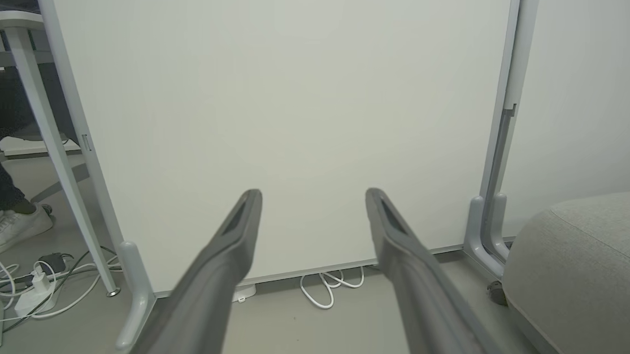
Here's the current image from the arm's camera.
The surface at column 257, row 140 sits 0.638 m from the camera.
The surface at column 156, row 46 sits 0.544 m from the camera.
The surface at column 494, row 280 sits 0.792 m from the camera.
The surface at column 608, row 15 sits 0.654 m from the camera.
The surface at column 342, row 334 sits 0.674 m from the camera.
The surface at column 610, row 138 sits 0.792 m from the camera.
